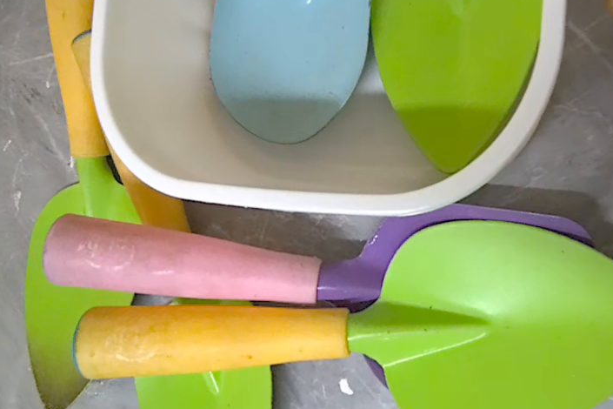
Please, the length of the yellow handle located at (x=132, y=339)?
10.1 cm.
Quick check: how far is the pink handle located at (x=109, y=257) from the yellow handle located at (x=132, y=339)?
3.0 cm.
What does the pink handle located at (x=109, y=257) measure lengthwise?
10.1 cm.
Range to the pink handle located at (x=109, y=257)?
21.7 cm.
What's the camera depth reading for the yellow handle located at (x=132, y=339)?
21.5 cm.
